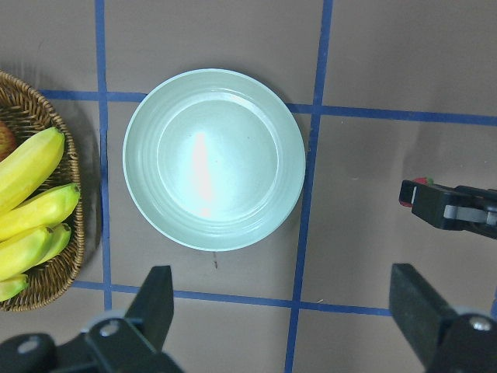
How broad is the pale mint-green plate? 0.196 meters.
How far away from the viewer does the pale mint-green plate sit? 0.407 meters.
